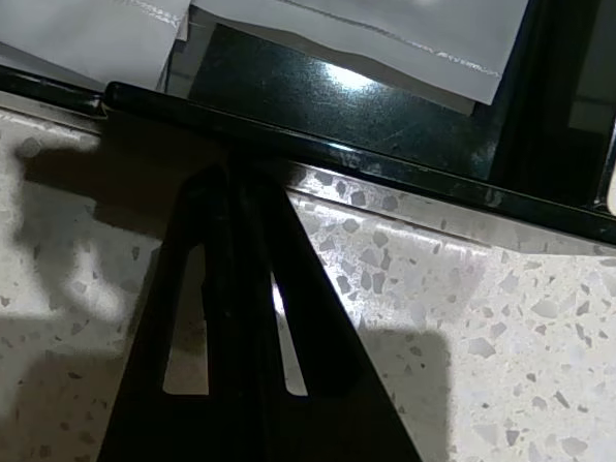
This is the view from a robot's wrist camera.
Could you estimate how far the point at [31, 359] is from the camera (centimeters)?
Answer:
The camera is 15 cm from the point at [31, 359].
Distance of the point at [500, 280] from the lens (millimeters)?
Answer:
It's roughly 166 mm from the lens.
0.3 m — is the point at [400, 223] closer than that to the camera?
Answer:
Yep.
